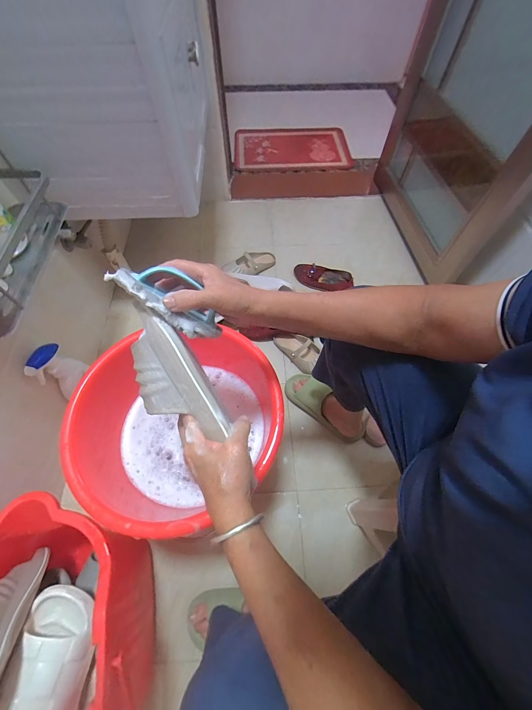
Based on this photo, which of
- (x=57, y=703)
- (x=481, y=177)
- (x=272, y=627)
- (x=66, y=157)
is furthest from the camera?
(x=481, y=177)

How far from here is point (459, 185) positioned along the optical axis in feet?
2.951

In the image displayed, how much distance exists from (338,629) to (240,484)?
14.2 centimetres

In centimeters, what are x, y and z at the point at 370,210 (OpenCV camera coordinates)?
(47.1, -64.9, 125.3)

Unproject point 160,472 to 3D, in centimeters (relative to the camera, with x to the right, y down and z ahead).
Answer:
(-20.9, 23.4, 55.5)

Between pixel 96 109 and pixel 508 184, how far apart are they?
0.935m

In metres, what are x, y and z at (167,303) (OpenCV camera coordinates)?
(-0.105, -0.055, 0.299)

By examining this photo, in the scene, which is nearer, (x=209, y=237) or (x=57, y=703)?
(x=57, y=703)

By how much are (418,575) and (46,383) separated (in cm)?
79.1

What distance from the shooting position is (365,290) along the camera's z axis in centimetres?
35.5

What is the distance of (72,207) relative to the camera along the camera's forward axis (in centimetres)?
63.1

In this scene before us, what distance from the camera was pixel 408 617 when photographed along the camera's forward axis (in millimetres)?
281

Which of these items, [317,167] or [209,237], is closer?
[209,237]

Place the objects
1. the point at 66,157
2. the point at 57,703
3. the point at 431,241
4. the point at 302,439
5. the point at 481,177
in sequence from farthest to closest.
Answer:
the point at 431,241, the point at 481,177, the point at 302,439, the point at 66,157, the point at 57,703

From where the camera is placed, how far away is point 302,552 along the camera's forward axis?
25.57 inches

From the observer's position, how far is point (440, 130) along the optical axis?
1.049m

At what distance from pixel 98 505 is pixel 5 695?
0.287 metres

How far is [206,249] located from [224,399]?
2.409ft

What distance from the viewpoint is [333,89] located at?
1797 mm

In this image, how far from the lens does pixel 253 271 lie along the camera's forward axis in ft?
3.435

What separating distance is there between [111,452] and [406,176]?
4.645ft

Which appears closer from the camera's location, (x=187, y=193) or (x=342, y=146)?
(x=187, y=193)

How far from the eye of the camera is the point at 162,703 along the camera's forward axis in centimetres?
54.0
